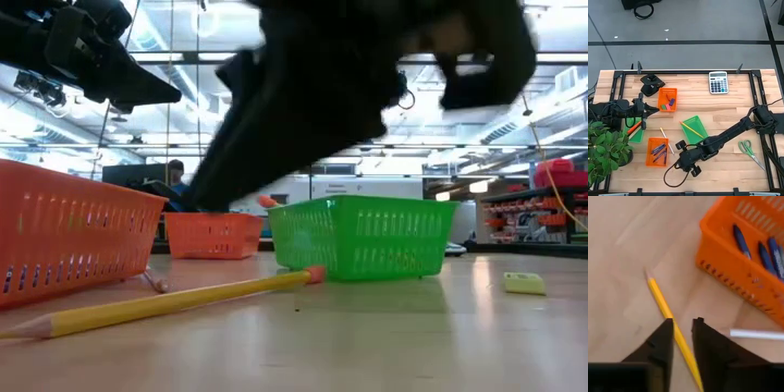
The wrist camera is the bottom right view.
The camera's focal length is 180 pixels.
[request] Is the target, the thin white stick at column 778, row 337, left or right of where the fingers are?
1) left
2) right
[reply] 2
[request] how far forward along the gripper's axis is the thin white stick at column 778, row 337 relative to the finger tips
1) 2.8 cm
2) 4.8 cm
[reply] 2
